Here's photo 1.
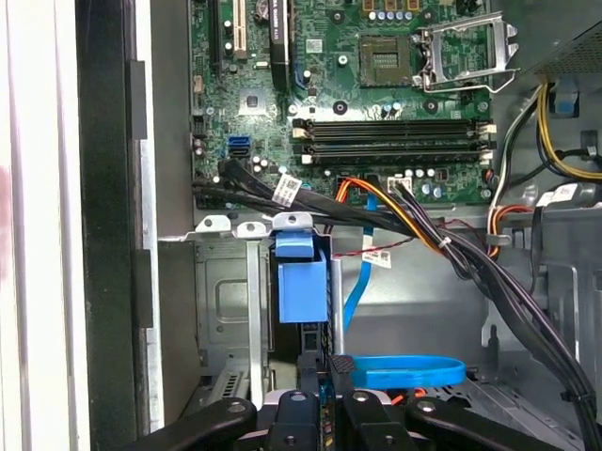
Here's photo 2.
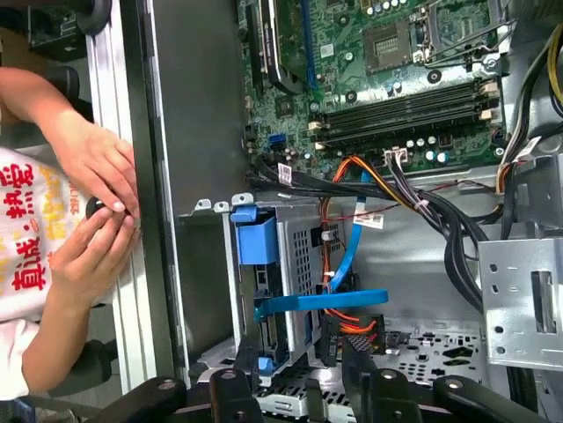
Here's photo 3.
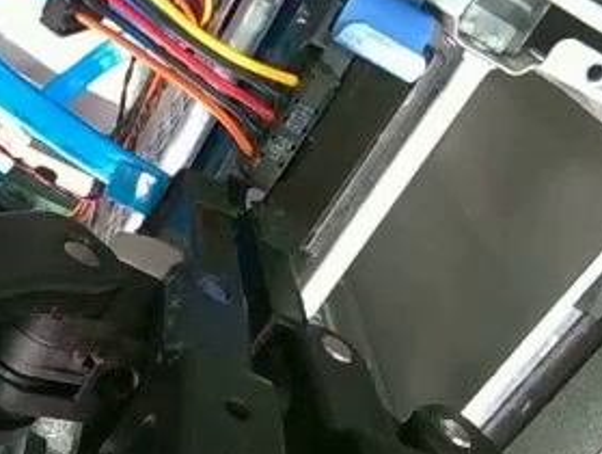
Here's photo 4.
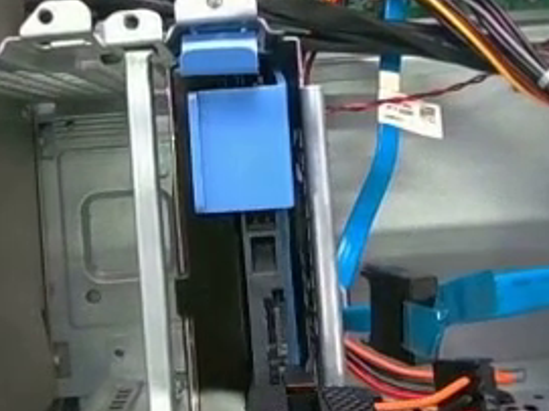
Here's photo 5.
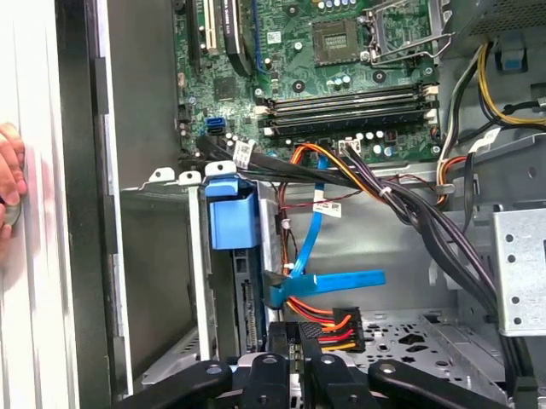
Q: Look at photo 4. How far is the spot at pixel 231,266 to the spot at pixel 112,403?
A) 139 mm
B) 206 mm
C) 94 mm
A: A
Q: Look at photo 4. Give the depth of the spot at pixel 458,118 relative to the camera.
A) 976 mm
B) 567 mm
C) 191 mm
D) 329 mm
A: D
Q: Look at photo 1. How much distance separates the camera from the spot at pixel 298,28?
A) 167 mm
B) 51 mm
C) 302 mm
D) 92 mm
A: C
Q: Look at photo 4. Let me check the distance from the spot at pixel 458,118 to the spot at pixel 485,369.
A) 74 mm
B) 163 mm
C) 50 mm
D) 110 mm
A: B
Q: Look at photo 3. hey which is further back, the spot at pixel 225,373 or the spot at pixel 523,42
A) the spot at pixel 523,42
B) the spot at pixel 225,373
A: A
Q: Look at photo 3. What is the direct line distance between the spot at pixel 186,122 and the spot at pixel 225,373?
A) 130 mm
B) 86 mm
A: B
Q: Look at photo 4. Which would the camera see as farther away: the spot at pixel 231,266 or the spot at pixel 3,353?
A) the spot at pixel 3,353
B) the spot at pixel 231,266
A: A
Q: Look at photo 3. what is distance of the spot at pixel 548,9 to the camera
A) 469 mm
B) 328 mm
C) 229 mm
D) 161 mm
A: D
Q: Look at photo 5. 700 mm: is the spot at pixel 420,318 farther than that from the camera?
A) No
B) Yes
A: A
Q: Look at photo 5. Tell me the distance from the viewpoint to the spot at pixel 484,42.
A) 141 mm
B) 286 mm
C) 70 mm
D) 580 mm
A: B
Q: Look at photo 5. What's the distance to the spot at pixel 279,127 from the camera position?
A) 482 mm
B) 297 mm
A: B
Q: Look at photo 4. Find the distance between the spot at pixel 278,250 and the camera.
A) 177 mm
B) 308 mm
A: A
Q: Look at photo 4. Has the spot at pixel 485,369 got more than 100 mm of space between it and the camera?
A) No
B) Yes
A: B
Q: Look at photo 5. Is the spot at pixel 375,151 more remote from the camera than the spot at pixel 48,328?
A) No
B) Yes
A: A
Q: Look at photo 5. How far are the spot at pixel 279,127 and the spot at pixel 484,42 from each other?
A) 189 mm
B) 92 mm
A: A
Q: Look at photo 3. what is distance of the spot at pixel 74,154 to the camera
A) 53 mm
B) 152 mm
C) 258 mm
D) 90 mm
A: B
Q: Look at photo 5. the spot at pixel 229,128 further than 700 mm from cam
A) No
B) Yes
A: A
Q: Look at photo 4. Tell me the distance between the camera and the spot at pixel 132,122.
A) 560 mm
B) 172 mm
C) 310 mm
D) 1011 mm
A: B
